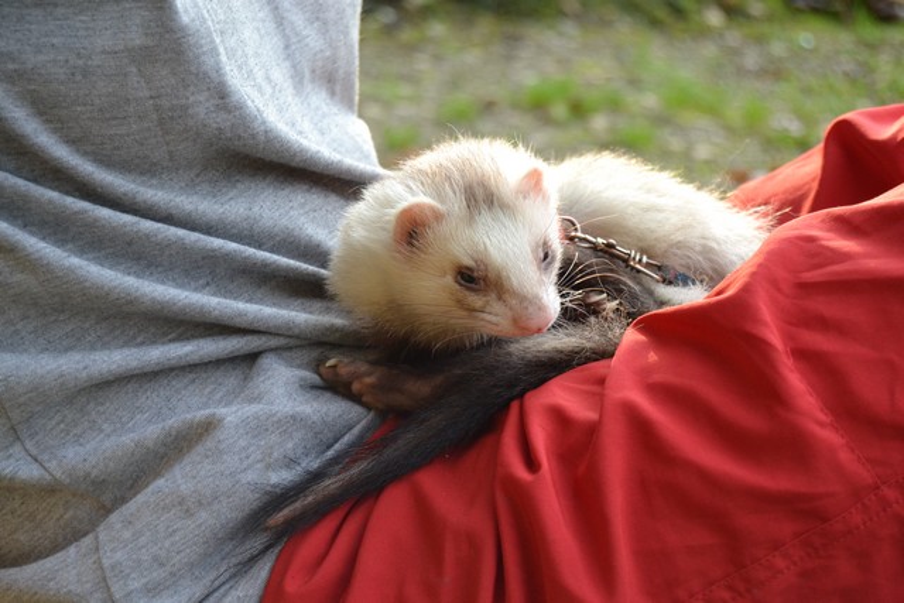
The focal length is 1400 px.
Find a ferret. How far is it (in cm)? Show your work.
Position in the image: (499, 291)
Opposite edges: (262, 511), (673, 177)
Size in pixels = √((673 - 262)² + (511 - 177)²) = 530 px
Physical size ≈ 15.9 cm
Distance = focal length × physical size / size in pixels = 1400 × 15.9 / 530 = 42.0 cm
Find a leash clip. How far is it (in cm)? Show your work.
Position in the image: (626, 256)
Opposite edges: (560, 218), (697, 284)
Size in pixels = √((697 - 560)² + (284 - 218)²) = 152 px
Physical size ≈ 4.6 cm
Distance = focal length × physical size / size in pixels = 1400 × 4.6 / 152 = 42.4 cm
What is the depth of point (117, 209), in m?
0.375
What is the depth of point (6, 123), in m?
0.359
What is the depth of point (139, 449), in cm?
35.1
